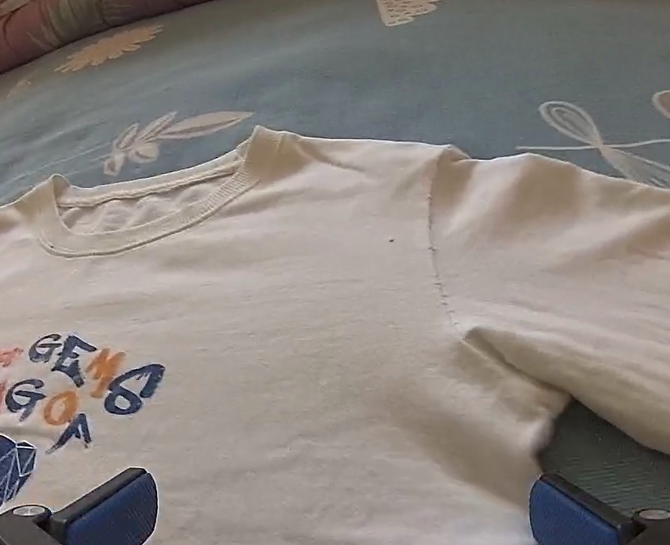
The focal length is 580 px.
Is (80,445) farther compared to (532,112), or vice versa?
(532,112)

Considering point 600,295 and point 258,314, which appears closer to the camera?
point 600,295

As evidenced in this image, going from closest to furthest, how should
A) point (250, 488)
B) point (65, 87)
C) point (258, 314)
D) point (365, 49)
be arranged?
point (250, 488) < point (258, 314) < point (365, 49) < point (65, 87)

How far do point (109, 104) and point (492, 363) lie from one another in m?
0.457

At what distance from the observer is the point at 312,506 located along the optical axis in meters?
0.160

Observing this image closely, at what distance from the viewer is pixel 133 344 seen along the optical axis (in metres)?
0.232

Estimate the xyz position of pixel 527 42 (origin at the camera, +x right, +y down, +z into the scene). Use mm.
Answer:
(142, -176, 403)

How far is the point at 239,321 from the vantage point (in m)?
0.227

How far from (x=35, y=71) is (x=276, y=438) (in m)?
0.768

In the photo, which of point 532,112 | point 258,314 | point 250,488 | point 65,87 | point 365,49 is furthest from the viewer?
point 65,87

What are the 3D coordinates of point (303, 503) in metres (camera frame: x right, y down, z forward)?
(-0.009, 0.067, 0.162)

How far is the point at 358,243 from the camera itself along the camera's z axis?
0.245m

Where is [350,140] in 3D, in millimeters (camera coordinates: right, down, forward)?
(8, -72, 314)

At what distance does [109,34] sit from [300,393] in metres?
0.761

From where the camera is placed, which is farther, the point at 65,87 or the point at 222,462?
the point at 65,87

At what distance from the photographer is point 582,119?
306 millimetres

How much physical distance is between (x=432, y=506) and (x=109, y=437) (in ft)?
0.394

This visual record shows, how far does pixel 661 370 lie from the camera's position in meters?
0.156

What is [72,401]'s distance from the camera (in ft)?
0.707

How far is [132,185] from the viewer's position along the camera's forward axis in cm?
35.0

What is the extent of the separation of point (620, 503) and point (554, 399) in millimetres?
38

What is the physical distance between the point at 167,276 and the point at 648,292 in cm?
20.3

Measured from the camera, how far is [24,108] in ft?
1.904
